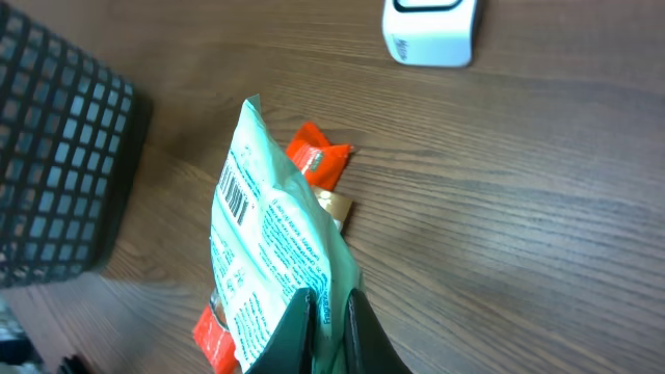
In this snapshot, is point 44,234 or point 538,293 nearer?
point 538,293

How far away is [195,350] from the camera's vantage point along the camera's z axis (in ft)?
1.437

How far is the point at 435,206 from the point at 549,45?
0.626ft

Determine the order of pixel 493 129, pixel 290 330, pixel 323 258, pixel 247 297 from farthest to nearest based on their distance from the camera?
1. pixel 493 129
2. pixel 247 297
3. pixel 323 258
4. pixel 290 330

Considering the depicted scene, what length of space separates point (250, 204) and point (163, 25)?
0.698 meters

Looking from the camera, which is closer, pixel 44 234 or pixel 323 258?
pixel 323 258

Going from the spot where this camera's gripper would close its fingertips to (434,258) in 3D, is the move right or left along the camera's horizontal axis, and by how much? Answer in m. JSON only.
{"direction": "right", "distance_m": 0.103}

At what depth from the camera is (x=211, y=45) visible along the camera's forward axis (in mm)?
573

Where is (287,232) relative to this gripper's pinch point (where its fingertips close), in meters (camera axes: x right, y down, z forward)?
(-0.012, -0.021, 0.006)

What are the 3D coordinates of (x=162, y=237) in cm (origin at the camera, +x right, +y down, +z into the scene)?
(-25.7, 8.0, 51.8)

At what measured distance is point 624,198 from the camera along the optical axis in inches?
10.72

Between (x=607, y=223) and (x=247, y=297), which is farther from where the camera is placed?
(x=607, y=223)

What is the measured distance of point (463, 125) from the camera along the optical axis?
1.136ft

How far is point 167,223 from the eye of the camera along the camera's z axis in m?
0.520

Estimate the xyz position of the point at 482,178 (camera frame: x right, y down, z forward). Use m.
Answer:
(0.149, -0.007, 0.326)

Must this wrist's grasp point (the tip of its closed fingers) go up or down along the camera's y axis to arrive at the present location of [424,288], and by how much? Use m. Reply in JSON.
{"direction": "down", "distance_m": 0.065}

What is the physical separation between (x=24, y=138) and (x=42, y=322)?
1.257ft

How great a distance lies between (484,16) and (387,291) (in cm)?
31.2

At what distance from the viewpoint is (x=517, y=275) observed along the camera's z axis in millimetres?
294

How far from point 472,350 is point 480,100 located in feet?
0.788

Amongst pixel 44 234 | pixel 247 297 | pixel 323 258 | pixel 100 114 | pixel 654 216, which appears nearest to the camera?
pixel 323 258

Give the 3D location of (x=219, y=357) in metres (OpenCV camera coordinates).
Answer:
(-0.120, 0.189, 0.367)

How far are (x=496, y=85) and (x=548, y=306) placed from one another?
0.212 metres

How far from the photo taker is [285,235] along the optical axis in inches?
4.01

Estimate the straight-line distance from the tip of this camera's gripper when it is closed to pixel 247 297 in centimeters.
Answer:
3.8

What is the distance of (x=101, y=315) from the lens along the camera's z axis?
546 millimetres

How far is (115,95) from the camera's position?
54.5 cm
